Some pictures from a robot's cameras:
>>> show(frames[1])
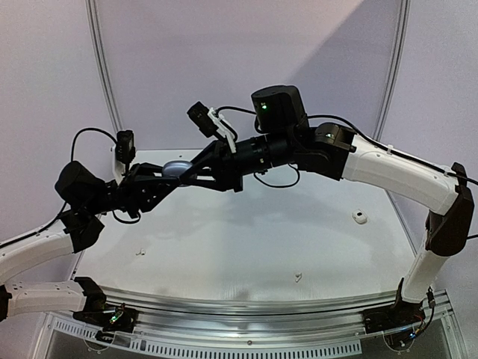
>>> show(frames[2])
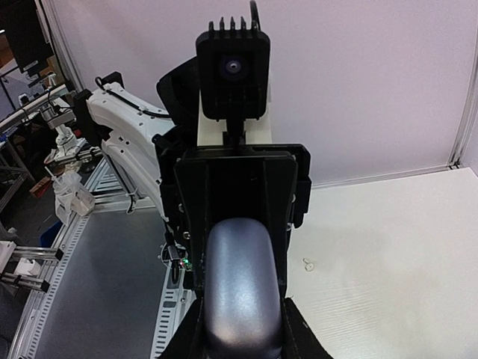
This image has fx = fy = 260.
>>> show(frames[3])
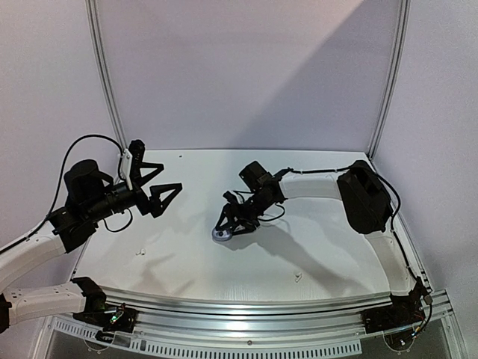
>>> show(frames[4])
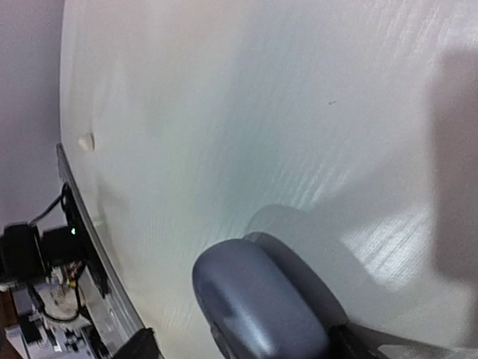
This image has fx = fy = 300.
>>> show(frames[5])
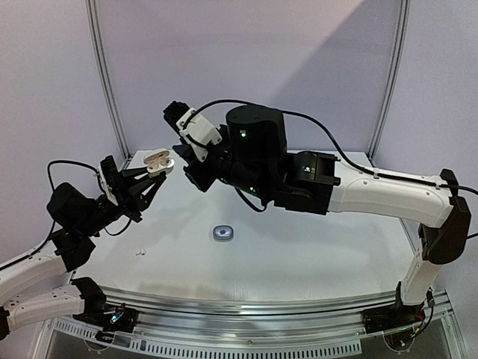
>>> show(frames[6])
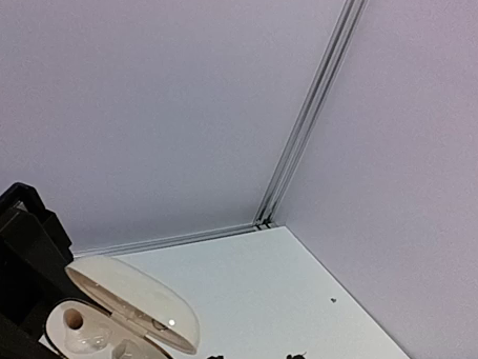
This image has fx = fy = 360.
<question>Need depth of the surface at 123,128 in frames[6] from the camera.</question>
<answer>Approximately 57.3 cm.</answer>
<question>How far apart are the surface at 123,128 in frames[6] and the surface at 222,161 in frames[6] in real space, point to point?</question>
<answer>About 23.9 cm apart.</answer>
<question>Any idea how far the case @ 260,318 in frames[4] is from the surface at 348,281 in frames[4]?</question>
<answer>Roughly 3.0 cm in a straight line.</answer>
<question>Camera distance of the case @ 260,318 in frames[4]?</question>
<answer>Looks like 7.9 cm.</answer>
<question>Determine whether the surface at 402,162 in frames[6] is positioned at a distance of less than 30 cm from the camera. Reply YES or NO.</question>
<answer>NO</answer>
